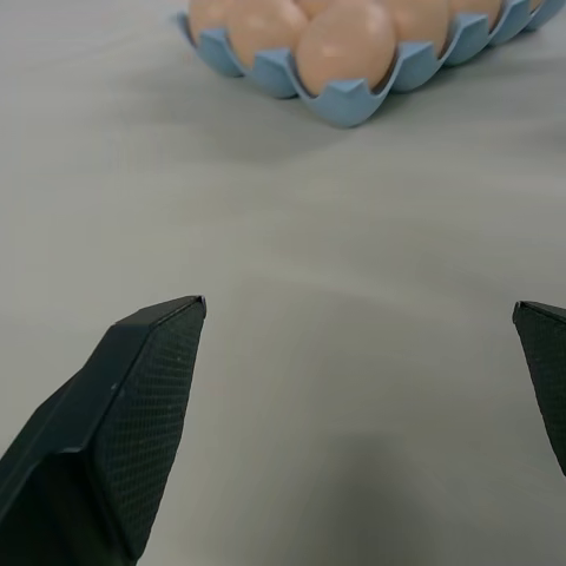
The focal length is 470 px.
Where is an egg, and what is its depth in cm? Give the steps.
Location: (261, 24)
Endpoints: (228, 33), (301, 33)
Span in the image = 301 - 228 = 73 px
True span ≈ 3.5 cm
Distance = focal length * true span / span in the image = 470 * 3.5 / 73 = 22.5 cm
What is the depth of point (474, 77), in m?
0.269
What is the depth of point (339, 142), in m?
0.231
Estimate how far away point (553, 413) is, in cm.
8.5
